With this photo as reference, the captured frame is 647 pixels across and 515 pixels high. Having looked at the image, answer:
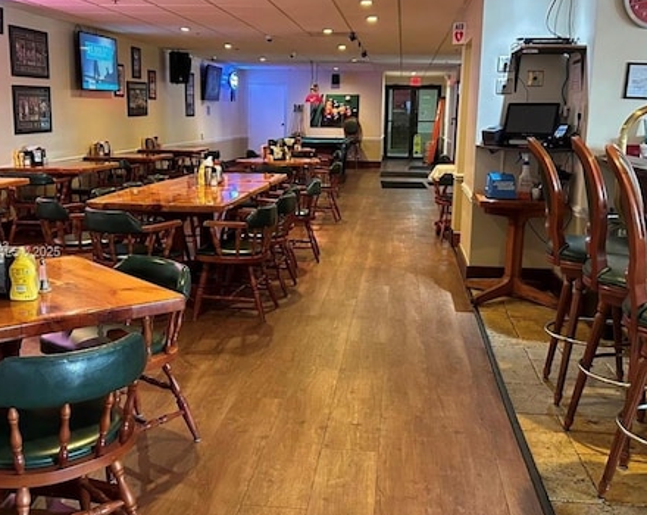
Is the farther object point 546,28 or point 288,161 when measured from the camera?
point 288,161

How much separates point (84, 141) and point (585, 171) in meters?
8.37

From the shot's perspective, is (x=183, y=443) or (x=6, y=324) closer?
(x=6, y=324)

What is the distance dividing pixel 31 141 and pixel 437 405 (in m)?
6.91

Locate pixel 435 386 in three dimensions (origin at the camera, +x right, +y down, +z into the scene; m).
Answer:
(0.60, 0.69, 3.56)

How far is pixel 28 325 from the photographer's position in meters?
2.05

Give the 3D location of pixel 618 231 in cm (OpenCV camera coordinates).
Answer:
(165, -14, 369)

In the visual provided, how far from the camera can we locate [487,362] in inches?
153

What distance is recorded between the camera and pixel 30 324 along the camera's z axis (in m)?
2.05

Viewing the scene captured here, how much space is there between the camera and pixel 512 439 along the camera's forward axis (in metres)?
2.97

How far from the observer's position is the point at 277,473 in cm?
270

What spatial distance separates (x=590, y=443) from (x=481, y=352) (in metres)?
1.21

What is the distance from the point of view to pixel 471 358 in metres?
3.96

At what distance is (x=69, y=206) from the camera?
21.0ft

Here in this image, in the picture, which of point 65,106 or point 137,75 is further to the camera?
point 137,75

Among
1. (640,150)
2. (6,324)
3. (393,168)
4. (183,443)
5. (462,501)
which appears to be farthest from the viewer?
(393,168)

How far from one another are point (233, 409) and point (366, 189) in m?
9.92

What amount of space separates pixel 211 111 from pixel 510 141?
11320 mm

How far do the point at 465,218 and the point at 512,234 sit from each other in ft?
4.05

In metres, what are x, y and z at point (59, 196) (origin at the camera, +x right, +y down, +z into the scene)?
(-3.21, -0.75, 8.28)

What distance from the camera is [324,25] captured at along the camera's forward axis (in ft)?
29.5

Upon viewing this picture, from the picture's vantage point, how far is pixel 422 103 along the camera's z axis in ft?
62.4

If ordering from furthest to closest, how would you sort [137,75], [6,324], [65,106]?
[137,75]
[65,106]
[6,324]
